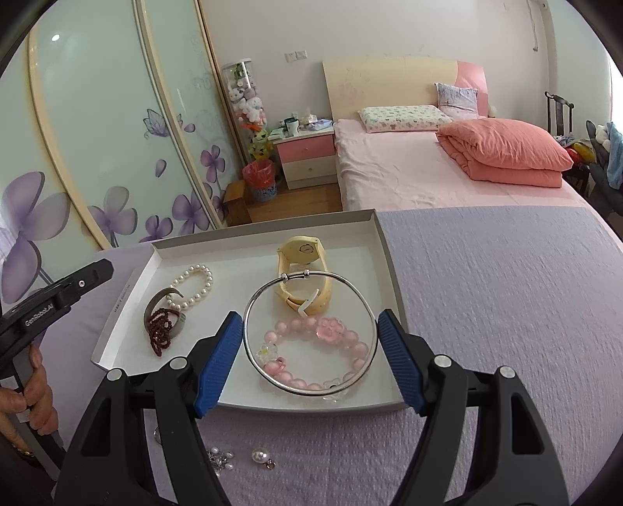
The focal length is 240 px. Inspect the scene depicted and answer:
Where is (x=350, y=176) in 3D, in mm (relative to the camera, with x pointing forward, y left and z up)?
(1088, -185, 363)

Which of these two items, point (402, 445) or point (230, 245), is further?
point (230, 245)

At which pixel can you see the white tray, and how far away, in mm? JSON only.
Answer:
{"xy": [125, 296], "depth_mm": 247}

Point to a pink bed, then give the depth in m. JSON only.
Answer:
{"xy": [408, 175], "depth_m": 0.983}

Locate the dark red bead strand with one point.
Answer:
(160, 331)

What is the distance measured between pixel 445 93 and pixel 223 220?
2.063m

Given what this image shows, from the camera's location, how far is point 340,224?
0.921 feet

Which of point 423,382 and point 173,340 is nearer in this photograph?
point 423,382

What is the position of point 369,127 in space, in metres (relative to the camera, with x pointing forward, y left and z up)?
(1.447, -0.397, 0.854)

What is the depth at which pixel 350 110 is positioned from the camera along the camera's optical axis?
1.724m

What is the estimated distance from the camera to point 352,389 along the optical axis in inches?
6.11

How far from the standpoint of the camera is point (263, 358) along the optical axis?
183mm

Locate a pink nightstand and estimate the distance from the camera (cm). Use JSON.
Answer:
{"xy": [307, 155], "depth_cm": 176.0}

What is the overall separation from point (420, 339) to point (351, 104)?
6.753 feet

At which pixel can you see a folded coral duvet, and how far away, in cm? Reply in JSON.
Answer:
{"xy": [506, 151], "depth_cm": 72.0}

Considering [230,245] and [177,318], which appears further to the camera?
[230,245]

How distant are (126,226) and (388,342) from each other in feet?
3.718

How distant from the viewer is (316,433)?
0.459ft

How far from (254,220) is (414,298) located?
1643 millimetres

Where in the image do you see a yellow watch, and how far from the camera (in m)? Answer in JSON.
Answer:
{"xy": [300, 256], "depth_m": 0.251}

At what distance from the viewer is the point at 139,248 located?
0.382m

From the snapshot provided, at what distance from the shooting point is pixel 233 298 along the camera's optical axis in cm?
25.0

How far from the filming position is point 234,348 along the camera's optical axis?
0.337 ft
